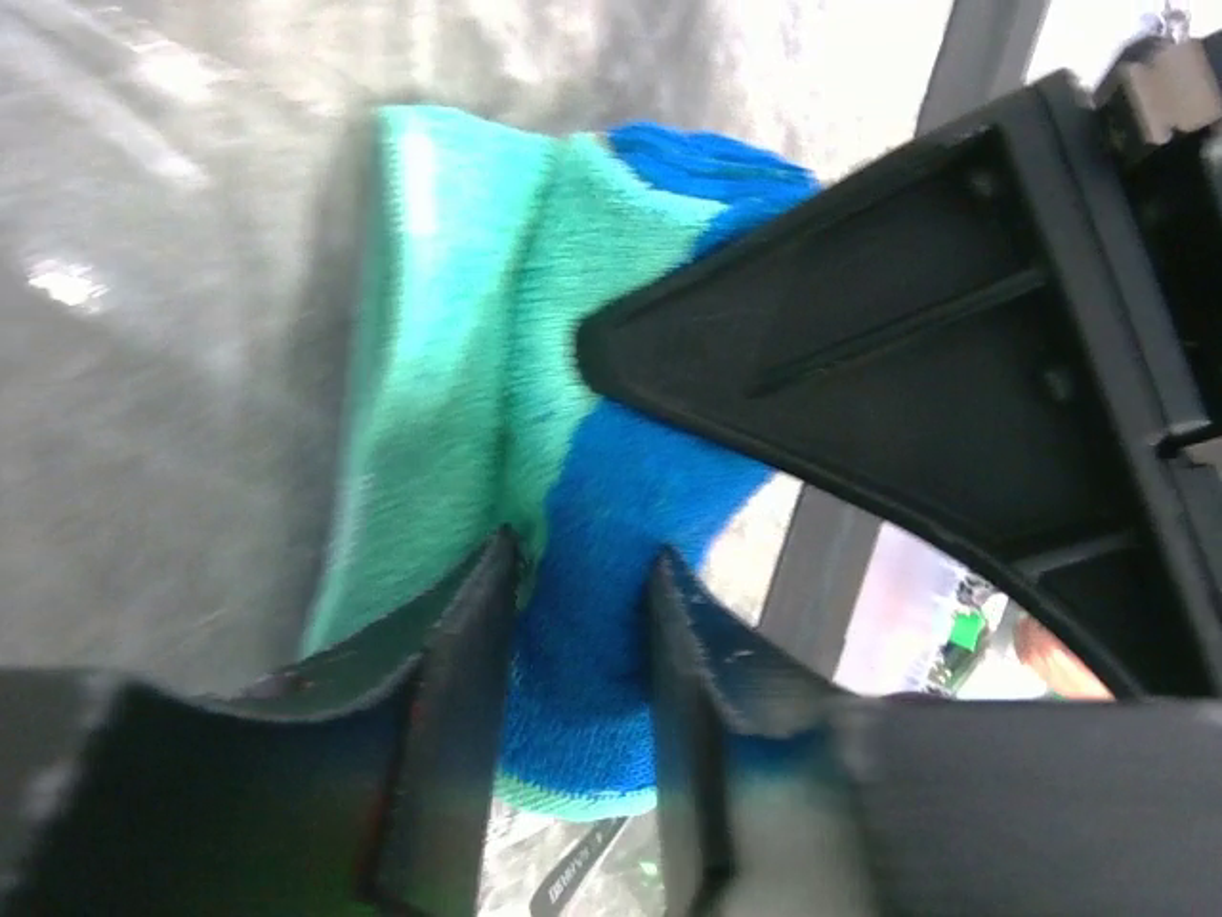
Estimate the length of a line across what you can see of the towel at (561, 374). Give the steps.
Physical span ≈ 12.4 cm
Edge pixels: (496, 792), (598, 137)
Apparent span = √((598 − 496)² + (792 − 137)²) = 663 px
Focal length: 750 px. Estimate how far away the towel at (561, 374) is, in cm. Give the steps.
Depth = focal length × physical span ÷ apparent span = 750 × 12.4 ÷ 663 = 14.0 cm
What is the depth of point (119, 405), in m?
0.097
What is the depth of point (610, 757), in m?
0.139
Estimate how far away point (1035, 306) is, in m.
0.110
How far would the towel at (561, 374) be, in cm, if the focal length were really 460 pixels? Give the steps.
Depth = focal length × physical span ÷ apparent span = 460 × 12.4 ÷ 663 = 8.6 cm
